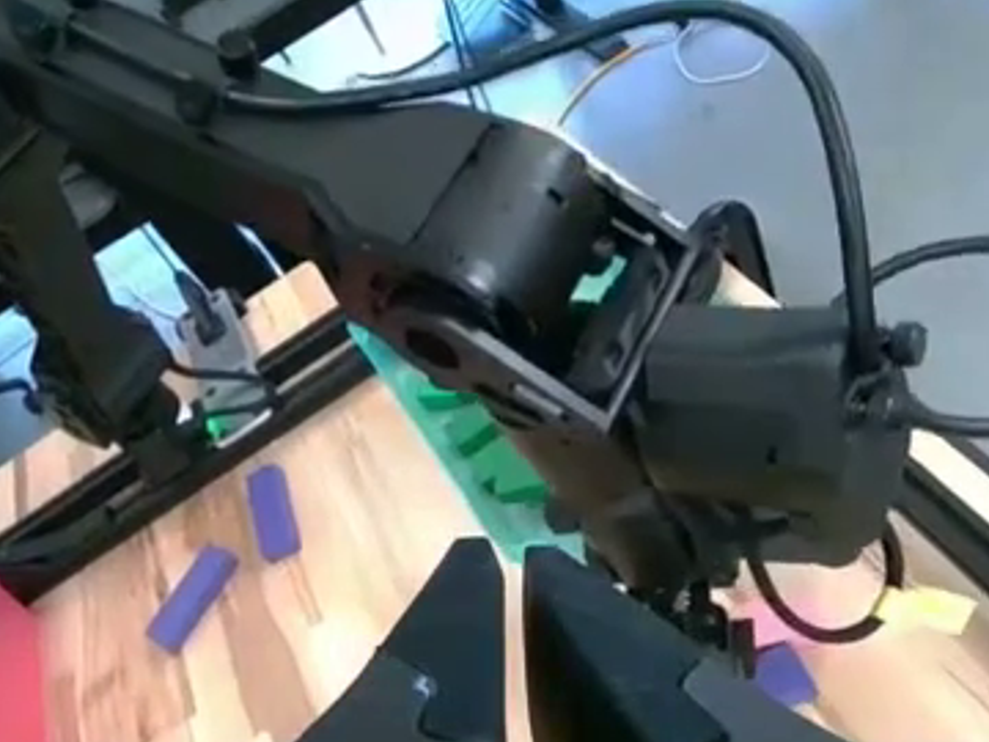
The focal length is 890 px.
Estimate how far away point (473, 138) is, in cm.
27.1
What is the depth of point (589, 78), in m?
2.307
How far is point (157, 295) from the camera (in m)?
0.905
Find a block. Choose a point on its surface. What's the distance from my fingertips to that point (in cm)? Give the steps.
Where the fingertips would meet: pixel (535, 576), depth ~ 10.9 cm
Block: pixel (210, 572), depth ~ 61.8 cm
Forward = object depth - fingertip depth = 61.8 - 10.9 = 50.9 cm
Right of the fingertips ~ -17.7 cm
Down from the fingertips ~ 8.5 cm
Distance = sqrt(forward**2 + right**2 + down**2) = sqrt(50.9**2 + (-17.7)**2 + 8.5**2) = 54.6 cm
